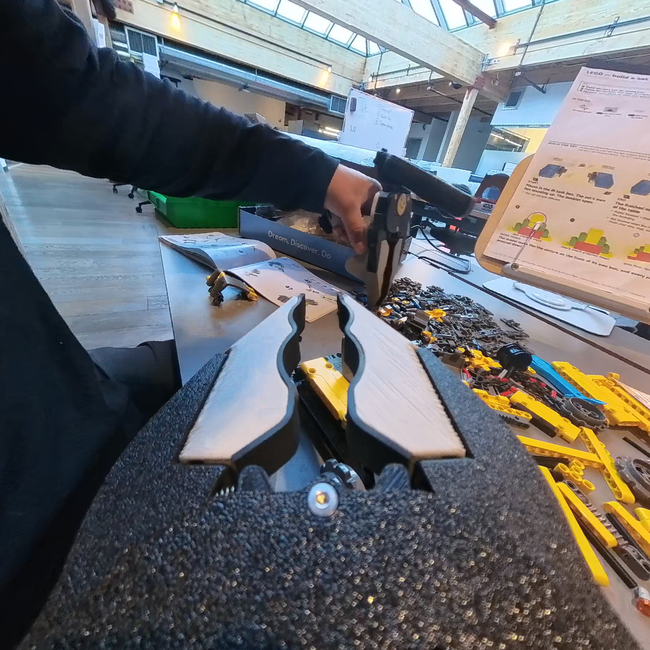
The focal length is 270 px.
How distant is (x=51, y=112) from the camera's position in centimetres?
24.2

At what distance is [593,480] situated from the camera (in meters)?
0.219

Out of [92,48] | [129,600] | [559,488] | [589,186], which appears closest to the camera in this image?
[129,600]

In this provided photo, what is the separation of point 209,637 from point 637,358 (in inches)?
25.05

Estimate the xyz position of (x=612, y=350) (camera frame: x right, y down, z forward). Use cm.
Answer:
(45.9, 4.1, 43.5)

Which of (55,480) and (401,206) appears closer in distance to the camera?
(55,480)

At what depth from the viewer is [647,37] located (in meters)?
3.905

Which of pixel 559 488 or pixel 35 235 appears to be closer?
pixel 559 488

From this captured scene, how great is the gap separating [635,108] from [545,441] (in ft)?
2.085

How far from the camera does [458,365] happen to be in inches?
12.41

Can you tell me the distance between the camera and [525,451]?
65 mm

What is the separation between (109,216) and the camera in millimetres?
2810

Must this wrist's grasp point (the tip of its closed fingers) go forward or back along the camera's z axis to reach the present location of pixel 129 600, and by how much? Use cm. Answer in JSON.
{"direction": "back", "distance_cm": 11.3}

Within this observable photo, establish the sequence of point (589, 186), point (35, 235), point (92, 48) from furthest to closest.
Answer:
1. point (35, 235)
2. point (589, 186)
3. point (92, 48)

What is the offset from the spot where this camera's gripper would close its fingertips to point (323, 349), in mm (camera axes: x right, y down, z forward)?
(-1, 41, 154)

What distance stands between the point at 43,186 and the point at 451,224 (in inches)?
186.32

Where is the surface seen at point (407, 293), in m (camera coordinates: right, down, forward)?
(0.145, -0.056, 0.477)

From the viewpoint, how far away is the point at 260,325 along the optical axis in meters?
0.109

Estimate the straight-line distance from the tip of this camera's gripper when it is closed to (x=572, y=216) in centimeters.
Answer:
55.9

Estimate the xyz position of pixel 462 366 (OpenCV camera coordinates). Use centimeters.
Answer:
(15.7, 4.8, 31.2)

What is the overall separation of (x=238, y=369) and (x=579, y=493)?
0.264m

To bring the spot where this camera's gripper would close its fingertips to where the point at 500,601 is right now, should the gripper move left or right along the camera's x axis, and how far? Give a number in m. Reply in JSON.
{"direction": "right", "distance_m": 0.026}

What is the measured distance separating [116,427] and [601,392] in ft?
1.540

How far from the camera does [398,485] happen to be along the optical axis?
57 millimetres

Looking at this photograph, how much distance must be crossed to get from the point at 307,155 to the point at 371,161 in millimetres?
136

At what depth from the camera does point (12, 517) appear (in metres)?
0.143

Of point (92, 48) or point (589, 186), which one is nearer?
point (92, 48)
